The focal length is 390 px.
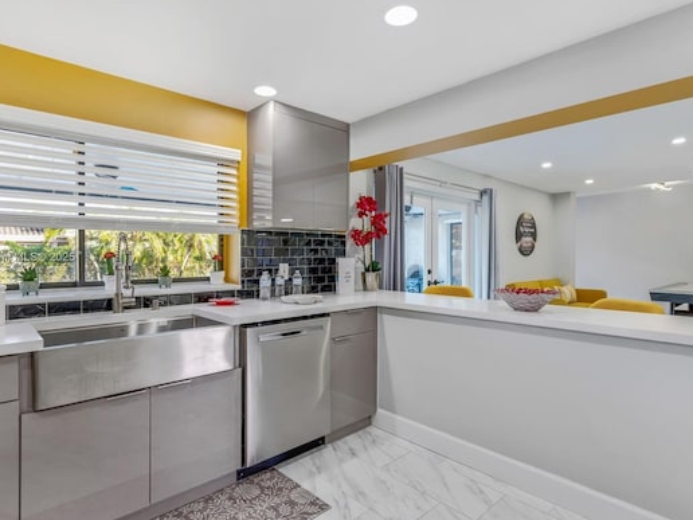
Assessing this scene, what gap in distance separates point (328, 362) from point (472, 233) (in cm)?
390

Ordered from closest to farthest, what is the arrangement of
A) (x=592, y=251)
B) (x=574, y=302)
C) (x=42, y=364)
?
(x=42, y=364) → (x=574, y=302) → (x=592, y=251)

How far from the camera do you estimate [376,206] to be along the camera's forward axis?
3.77 metres

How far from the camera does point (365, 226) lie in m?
3.89

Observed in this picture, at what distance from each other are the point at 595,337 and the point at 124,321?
2505 millimetres

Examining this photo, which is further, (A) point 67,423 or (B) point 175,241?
(B) point 175,241

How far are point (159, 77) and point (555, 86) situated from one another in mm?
2288

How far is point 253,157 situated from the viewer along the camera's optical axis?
9.44ft

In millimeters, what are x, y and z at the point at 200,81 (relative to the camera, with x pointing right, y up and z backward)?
(-913, 1116, -2397)

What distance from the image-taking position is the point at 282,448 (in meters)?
2.32

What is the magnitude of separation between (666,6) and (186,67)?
94.0 inches

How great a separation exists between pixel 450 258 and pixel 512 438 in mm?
3514

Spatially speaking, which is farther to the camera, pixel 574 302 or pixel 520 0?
pixel 574 302

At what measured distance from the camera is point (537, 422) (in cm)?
212

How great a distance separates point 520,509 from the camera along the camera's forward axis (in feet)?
6.51

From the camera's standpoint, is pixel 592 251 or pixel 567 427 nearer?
pixel 567 427

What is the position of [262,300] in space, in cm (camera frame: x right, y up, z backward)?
(-62, -30, -285)

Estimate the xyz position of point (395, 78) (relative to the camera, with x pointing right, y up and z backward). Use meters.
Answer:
(0.30, 1.12, -2.40)

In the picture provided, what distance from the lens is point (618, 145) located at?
4328 mm

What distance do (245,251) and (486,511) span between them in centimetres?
218

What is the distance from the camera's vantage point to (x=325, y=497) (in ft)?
6.70

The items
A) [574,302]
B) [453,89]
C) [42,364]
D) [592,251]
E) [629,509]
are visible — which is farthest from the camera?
[592,251]

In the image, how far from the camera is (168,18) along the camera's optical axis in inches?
69.0
